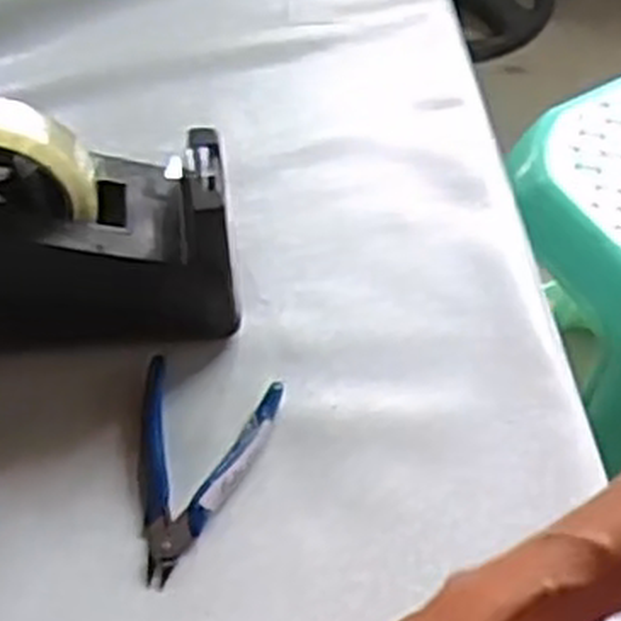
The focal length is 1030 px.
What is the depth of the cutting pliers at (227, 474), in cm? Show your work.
Edges: (280, 382), (149, 586)
Real size parallel to the image plane ~ 11.8 cm
Size in pixels = sqrt((280 - 149)**2 + (586 - 382)**2) = 242 px
Distance = focal length * real size / size in pixels = 1030 * 11.8 / 242 = 50.2 cm
